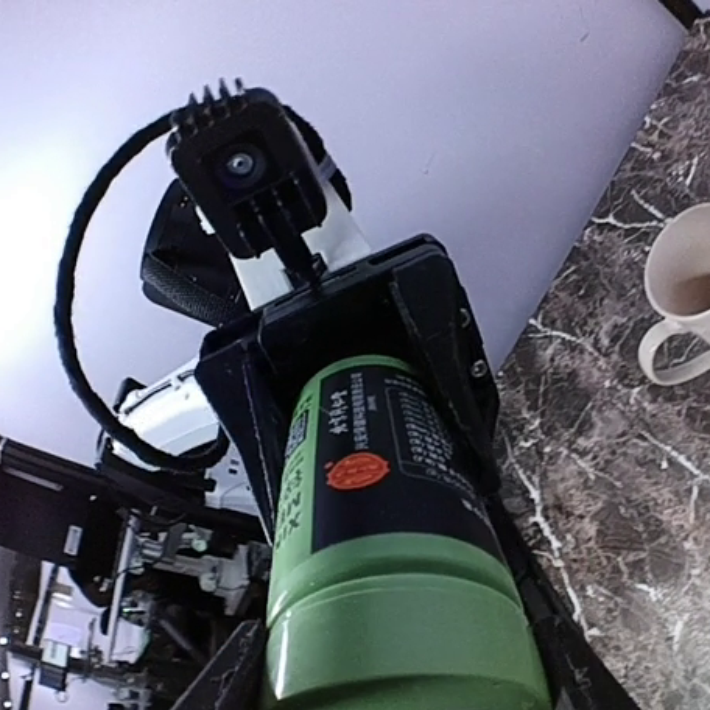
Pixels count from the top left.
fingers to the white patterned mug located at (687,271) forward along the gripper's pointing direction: 30.0 cm
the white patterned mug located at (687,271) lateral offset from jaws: 21.7 cm to the right
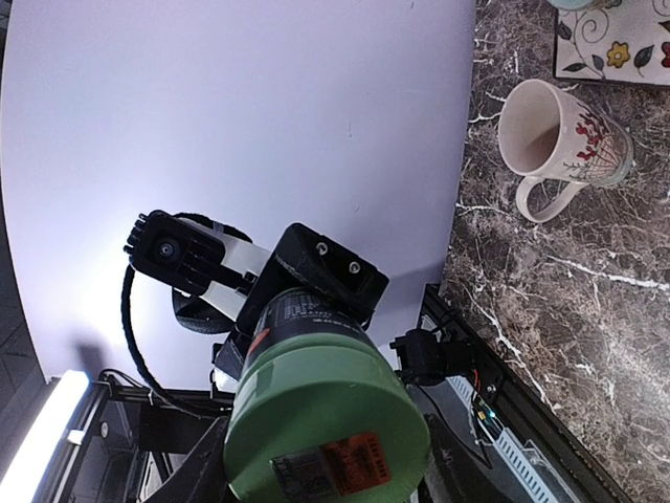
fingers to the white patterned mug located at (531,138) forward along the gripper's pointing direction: 27.2 cm
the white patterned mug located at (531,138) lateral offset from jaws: 21.0 cm to the right
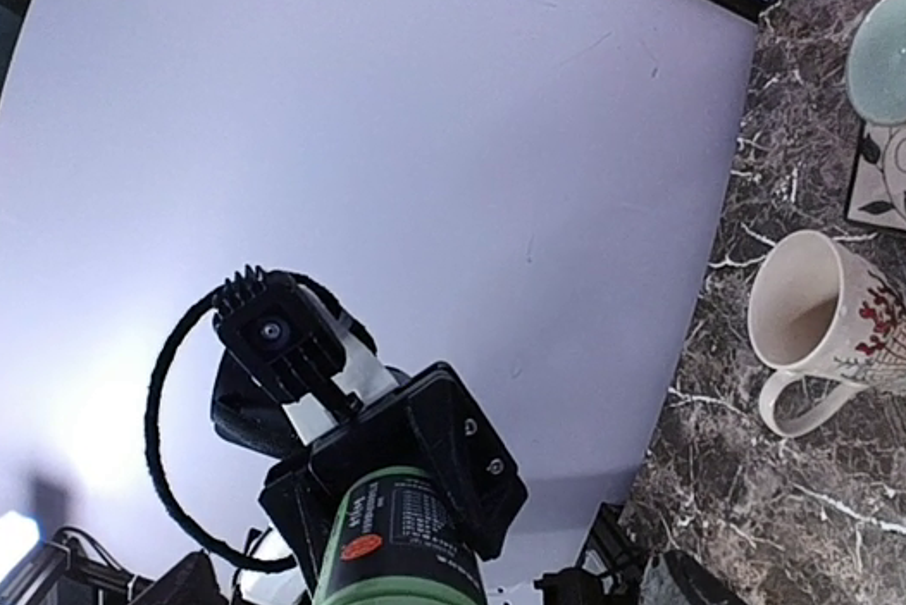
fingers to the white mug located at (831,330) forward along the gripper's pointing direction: 19.2 cm
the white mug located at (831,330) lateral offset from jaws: 23.2 cm to the right
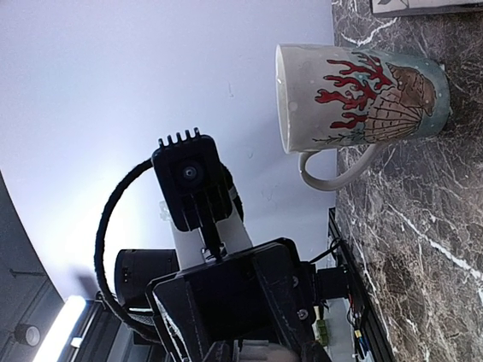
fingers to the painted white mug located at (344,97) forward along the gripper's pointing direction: 14.2 cm
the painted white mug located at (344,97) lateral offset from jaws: 5.5 cm to the right
